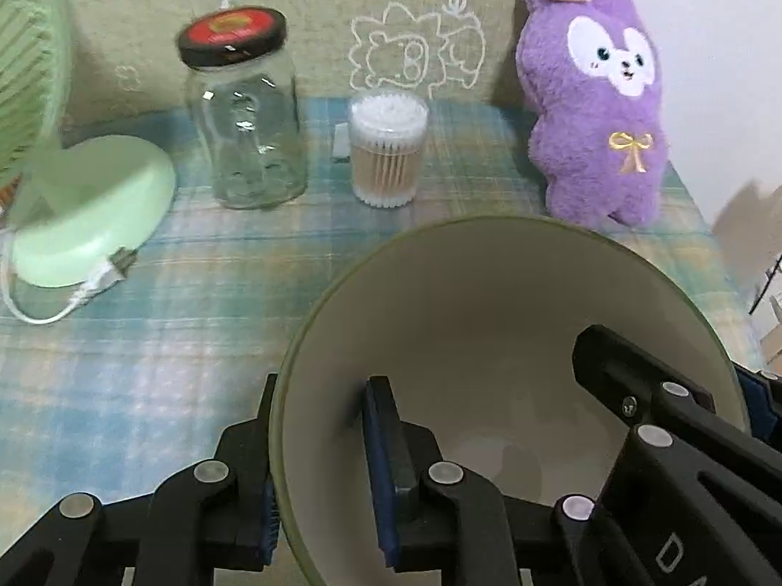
Q1. will need to grip the cotton swab tub, how wide is it
A1. 5.1 centimeters.

Q2. What's the distance between the purple plush rabbit at (595, 101) and the plaid tablecloth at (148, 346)?
A2. 35.7 centimeters.

